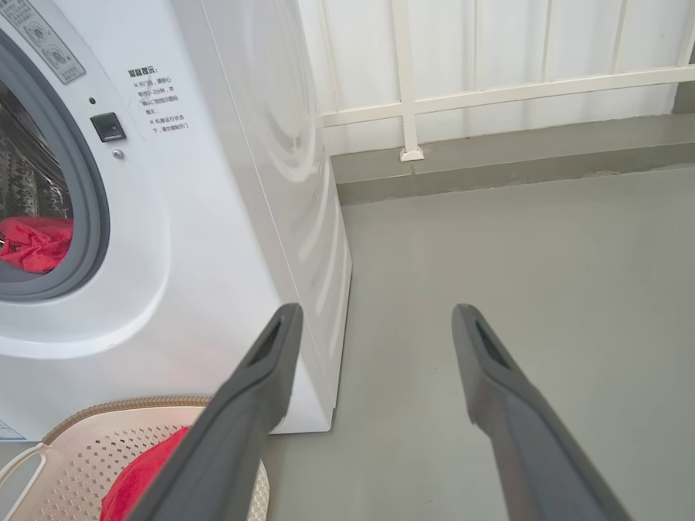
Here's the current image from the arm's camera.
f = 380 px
The spot at <367, 363> sits deeper in the scene than the spot at <98, 170>, by 32.4 centimetres.
The white railing near <568, 84> sits deeper in the scene than the spot at <586, 336>, by 49.1 centimetres.
The spot at <486, 203> sits deeper in the scene than the spot at <483, 296>, by 33.0 centimetres.
The distance between the lens and the low grey kerb near <565, 150> is 112.7 centimetres.
When the spot at <182, 340> and the spot at <352, 23> are compared by distance to the camera, the closer is the spot at <182, 340>.
The distance of the low grey kerb near <565, 150> from the white railing near <568, 84> is about 19.4 centimetres.
